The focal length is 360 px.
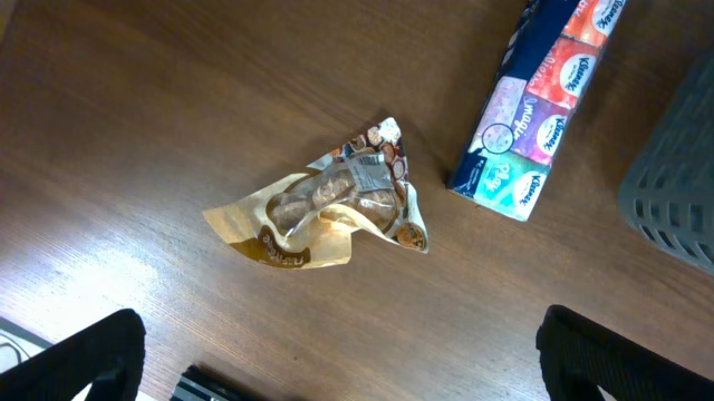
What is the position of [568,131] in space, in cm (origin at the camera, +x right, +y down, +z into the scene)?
(21.6, -7.1, 36.8)

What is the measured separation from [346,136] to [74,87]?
313 millimetres

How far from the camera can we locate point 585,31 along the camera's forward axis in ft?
1.001

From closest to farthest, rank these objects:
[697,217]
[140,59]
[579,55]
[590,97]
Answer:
[697,217]
[579,55]
[590,97]
[140,59]

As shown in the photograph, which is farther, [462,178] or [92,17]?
[92,17]

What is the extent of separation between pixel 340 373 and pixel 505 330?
18.8 centimetres

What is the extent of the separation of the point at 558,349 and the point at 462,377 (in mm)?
359

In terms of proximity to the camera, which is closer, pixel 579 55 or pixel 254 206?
pixel 579 55

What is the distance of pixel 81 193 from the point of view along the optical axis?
41.2 cm

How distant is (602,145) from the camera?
1.203 feet

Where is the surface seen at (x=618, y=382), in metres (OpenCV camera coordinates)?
(0.047, 0.033, 0.065)

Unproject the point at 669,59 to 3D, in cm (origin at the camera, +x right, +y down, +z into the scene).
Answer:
(31.0, -14.1, 35.6)

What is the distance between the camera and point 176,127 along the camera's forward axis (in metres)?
0.398

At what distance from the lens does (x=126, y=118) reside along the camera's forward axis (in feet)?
1.317

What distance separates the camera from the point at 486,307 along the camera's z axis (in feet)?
1.276

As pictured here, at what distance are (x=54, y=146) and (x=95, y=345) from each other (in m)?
0.454

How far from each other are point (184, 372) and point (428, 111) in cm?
39.9

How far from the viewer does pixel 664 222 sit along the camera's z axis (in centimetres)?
28.9

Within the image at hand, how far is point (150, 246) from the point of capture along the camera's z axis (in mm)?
412

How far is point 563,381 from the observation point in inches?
3.19

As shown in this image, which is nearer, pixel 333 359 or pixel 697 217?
pixel 697 217

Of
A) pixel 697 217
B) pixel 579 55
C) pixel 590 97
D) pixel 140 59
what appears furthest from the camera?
pixel 140 59

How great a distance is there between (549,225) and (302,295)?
0.274 metres
